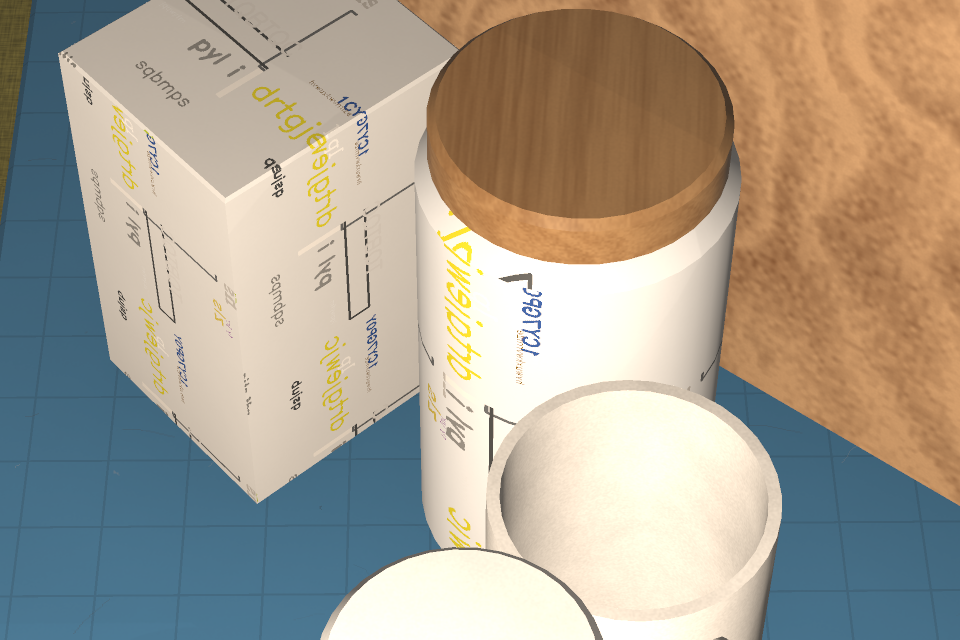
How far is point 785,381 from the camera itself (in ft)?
2.348

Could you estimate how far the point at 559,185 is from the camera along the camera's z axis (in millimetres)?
570

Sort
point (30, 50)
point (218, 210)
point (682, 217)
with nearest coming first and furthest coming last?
point (682, 217)
point (218, 210)
point (30, 50)

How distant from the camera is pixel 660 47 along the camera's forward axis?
59.7cm

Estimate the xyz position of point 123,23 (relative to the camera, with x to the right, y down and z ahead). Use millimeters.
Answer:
(-88, -73, 643)

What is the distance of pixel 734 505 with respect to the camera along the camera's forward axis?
60.6 centimetres

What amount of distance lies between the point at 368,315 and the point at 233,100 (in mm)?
81

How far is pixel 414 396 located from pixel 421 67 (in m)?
0.122

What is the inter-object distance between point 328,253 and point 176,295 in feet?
0.141

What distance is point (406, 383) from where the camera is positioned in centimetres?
71.6

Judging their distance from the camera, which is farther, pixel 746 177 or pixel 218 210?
pixel 746 177

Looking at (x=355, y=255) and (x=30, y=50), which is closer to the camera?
(x=355, y=255)

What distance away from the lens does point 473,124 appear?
58.1cm

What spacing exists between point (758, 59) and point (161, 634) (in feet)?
0.697

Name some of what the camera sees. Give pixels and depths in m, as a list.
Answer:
- jar (564, 233): 0.565 m

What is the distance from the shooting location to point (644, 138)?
57.9 cm

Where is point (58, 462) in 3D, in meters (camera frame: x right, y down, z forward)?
(-0.115, 0.039, 0.709)

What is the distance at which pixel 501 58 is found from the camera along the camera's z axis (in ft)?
1.950
